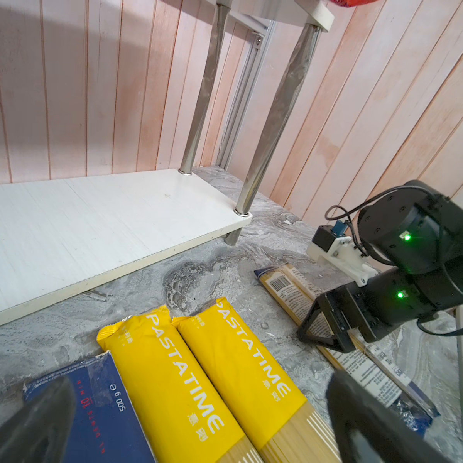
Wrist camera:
Prompt: The spaghetti box at [108, 438]: how do the jaws need to move on all three axes to get there?
1: 66mm left, then 119mm up, then 47mm forward
2: 66mm left, then 119mm down, then 47mm forward
3: 66mm right, then 119mm up, then 47mm forward
4: 66mm right, then 119mm down, then 47mm forward
Response: 2

Prompt: By how much, and which way, is the yellow bag at [193, 430] off to the side of the gripper?
Response: 5mm left

Prompt: If I want the jaws centered on the yellow bag at [193, 430] vertically in the wrist view, how far up or down do I go?
1: 148mm up
2: 148mm down
Response: 2

Prompt: Along the gripper's forward direction, how far do the fingertips have left to the yellow bag at [193, 430]?
1: 98mm
2: 67mm
Response: 2

